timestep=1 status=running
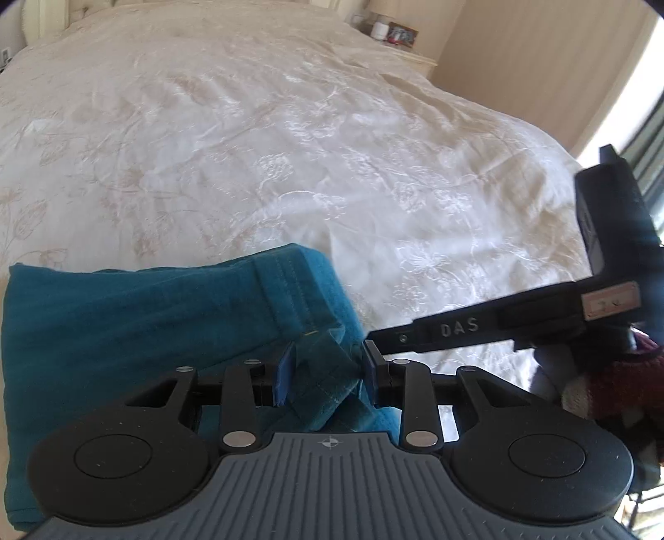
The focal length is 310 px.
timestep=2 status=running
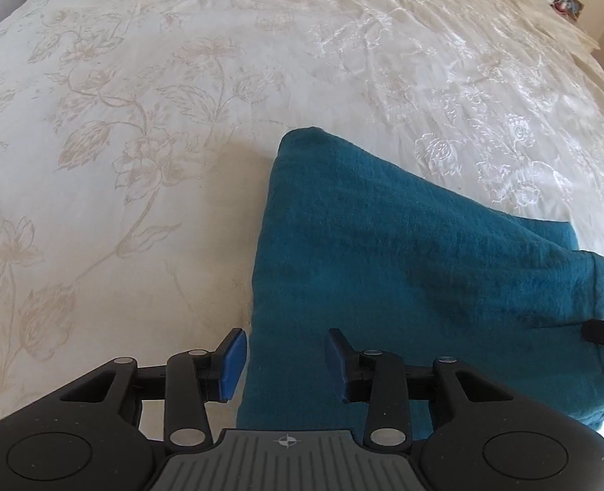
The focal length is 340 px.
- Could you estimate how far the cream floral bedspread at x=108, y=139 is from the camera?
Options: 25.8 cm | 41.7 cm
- 25.8 cm
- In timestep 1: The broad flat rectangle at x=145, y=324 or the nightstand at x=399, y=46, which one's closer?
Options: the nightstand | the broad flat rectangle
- the broad flat rectangle
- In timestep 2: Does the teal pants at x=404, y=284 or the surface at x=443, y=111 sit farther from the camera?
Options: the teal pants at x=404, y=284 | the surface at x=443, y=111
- the surface at x=443, y=111
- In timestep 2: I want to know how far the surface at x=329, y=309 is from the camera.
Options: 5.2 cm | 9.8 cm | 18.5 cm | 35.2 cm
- 18.5 cm
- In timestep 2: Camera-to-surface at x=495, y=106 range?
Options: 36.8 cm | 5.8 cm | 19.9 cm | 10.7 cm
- 36.8 cm
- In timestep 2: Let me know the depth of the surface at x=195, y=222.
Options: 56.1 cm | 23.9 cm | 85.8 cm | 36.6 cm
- 23.9 cm
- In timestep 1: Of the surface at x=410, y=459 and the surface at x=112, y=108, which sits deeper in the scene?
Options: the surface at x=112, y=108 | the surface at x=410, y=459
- the surface at x=112, y=108
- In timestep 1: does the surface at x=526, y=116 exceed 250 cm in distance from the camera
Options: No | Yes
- No
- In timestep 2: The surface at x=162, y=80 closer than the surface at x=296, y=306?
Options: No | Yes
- No
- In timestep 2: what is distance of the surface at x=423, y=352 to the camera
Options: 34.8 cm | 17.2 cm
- 17.2 cm
